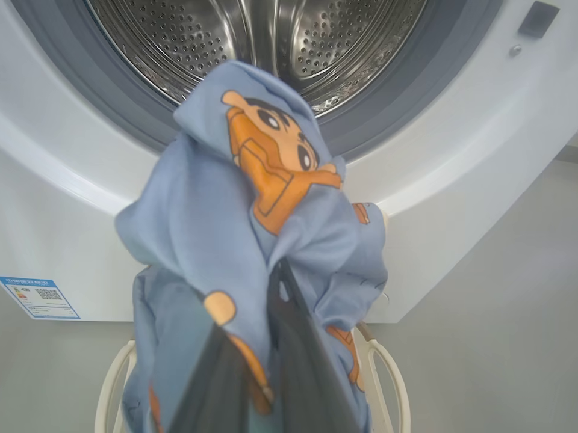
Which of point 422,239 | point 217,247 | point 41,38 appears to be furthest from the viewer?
point 422,239

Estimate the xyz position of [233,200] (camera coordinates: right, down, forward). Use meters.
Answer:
(-0.017, -0.005, 0.091)

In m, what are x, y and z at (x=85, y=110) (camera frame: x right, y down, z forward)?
(-0.164, -0.086, 0.230)

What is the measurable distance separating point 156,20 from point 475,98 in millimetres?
494

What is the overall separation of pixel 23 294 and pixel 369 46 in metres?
0.673

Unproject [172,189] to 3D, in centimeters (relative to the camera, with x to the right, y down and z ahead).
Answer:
(-3.7, -0.8, 9.2)

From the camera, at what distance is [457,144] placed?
0.946 ft

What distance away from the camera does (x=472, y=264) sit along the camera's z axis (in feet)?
2.333

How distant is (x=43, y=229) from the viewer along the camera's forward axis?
0.282m

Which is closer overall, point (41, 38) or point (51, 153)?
point (41, 38)

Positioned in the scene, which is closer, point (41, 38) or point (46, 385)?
point (41, 38)

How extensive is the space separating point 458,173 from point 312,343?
287 mm

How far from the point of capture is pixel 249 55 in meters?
0.534

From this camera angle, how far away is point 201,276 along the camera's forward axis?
7.8 centimetres

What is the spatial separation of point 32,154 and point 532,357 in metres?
0.818

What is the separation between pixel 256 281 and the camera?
3.16 inches

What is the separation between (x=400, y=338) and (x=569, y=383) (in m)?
0.327

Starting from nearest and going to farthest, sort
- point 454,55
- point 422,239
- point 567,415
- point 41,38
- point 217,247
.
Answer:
point 217,247, point 41,38, point 454,55, point 422,239, point 567,415

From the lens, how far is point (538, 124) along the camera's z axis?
26.6 cm

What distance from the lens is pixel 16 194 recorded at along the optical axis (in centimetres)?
25.1

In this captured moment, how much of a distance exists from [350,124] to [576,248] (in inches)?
38.33

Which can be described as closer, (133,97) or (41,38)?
(41,38)

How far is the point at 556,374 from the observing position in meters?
0.534
